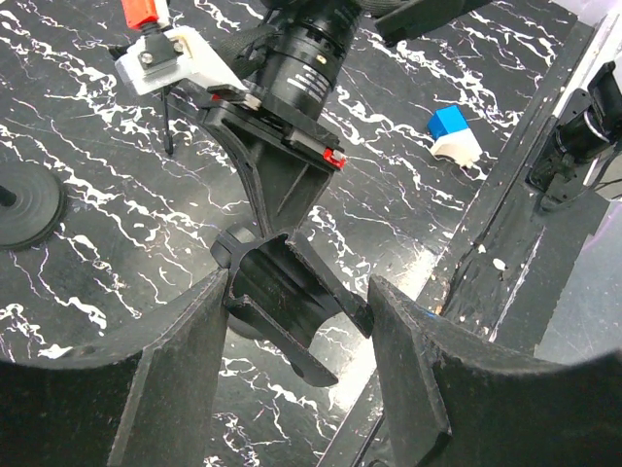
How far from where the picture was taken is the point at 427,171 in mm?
519

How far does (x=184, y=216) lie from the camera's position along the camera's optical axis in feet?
1.53

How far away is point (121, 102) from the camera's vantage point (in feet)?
1.66

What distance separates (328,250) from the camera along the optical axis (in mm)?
472

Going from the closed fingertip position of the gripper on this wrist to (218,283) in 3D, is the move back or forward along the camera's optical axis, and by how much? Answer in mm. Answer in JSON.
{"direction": "back", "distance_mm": 20}

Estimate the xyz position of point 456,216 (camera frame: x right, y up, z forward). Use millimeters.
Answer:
(202, 27, 503)

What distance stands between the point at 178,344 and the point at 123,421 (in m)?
0.03

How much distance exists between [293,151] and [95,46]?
43.5cm

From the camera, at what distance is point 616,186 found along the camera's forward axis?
21.28 inches

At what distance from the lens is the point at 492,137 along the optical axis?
54.6cm

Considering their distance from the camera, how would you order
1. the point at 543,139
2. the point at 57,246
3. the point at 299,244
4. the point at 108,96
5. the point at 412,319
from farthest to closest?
1. the point at 543,139
2. the point at 108,96
3. the point at 57,246
4. the point at 299,244
5. the point at 412,319

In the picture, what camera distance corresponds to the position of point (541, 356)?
1.500ft

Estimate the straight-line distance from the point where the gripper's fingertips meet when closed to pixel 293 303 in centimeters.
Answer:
1.0

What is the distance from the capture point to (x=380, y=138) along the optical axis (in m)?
0.53

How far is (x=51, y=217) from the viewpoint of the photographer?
0.44 metres

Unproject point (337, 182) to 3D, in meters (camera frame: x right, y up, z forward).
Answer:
(0.044, 0.071, 0.500)

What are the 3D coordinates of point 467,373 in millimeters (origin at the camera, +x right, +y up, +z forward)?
(26, -22, 60)

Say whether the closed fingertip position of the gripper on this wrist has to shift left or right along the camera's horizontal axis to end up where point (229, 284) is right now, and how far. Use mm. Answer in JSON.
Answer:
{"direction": "left", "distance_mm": 25}

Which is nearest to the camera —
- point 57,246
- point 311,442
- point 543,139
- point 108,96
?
point 311,442

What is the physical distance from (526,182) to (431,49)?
248 mm

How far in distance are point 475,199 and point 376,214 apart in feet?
0.47

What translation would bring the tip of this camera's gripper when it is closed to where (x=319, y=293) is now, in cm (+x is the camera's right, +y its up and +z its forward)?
(0.8, -0.5, 0.5)

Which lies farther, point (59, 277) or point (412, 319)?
point (59, 277)

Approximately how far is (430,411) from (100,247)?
17.94 inches

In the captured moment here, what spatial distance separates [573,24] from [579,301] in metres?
0.47

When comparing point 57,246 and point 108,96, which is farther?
point 108,96

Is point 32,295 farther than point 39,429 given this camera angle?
Yes
